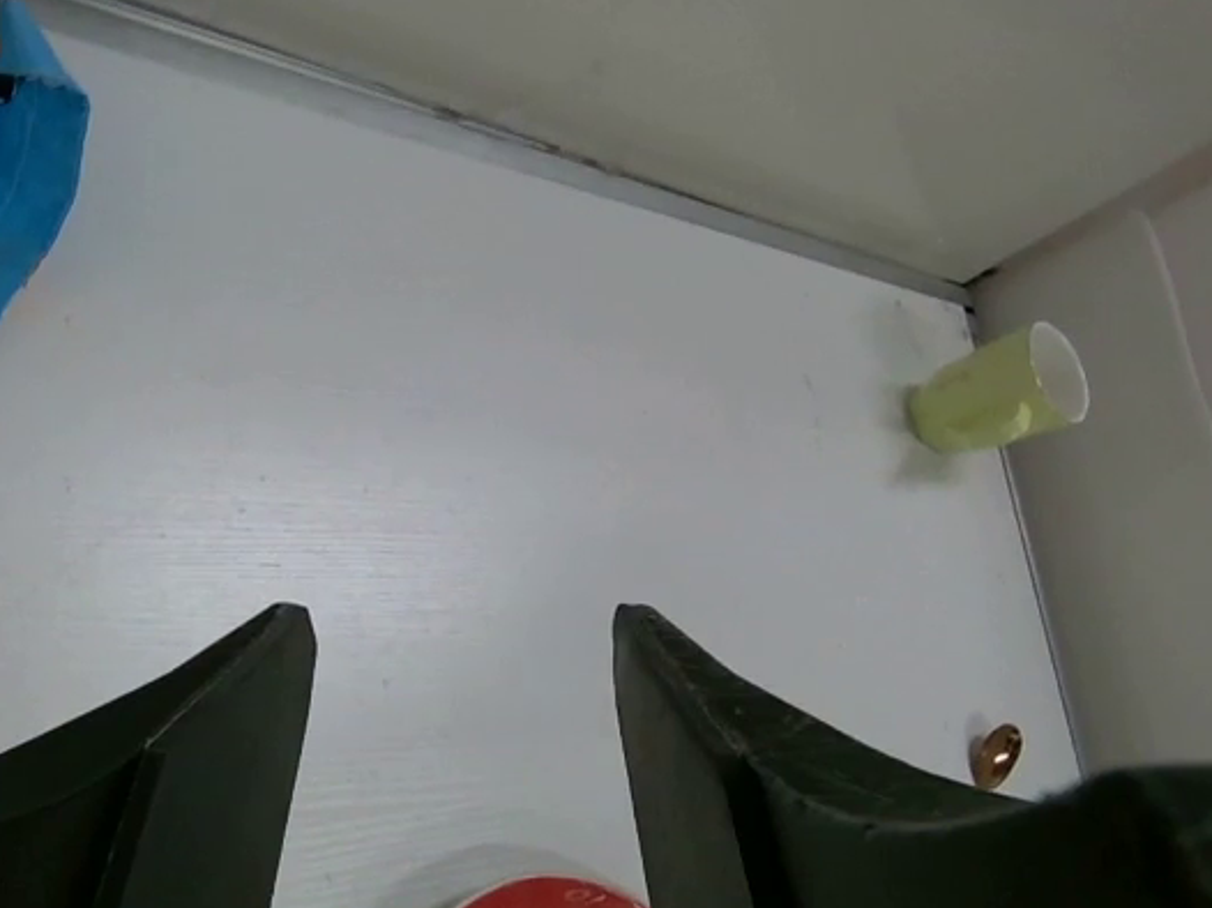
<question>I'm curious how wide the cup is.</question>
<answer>7.7 cm</answer>
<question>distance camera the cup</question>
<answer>68.0 cm</answer>
